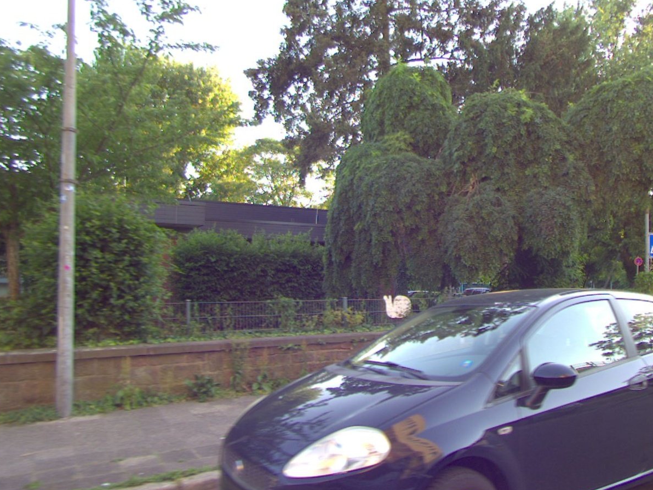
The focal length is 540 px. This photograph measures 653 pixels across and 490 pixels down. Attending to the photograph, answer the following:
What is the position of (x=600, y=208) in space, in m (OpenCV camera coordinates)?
(6.00, -0.77, 11.42)

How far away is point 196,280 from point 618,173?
10.3 metres

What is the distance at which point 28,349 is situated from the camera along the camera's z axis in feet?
21.4

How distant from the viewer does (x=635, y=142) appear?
33.1 feet

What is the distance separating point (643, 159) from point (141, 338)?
932 centimetres

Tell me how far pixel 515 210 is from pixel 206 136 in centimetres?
655

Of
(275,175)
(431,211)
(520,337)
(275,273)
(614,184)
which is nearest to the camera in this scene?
(520,337)

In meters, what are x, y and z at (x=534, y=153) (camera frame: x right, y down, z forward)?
(4.15, -1.75, 10.50)

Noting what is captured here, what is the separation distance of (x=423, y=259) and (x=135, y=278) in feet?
19.1

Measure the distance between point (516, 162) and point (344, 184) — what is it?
369cm

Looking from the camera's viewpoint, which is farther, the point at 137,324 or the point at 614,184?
the point at 614,184

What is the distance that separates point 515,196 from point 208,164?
135 ft

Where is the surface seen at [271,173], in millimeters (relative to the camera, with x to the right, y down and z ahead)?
(-3981, -5124, 40902)

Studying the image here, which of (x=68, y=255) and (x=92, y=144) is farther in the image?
(x=92, y=144)

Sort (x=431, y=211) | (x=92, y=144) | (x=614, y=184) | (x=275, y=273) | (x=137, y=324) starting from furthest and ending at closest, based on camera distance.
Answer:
(x=275, y=273) → (x=431, y=211) → (x=614, y=184) → (x=92, y=144) → (x=137, y=324)

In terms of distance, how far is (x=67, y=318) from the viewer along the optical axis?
6828 mm

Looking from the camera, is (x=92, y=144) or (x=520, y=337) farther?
(x=92, y=144)

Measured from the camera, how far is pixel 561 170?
1030cm

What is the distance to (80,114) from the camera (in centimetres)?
875

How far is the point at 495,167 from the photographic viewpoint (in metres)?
10.6

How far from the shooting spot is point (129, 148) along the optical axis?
32.9 feet

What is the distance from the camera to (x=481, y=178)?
1085 cm

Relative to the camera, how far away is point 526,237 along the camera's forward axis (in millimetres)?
10140
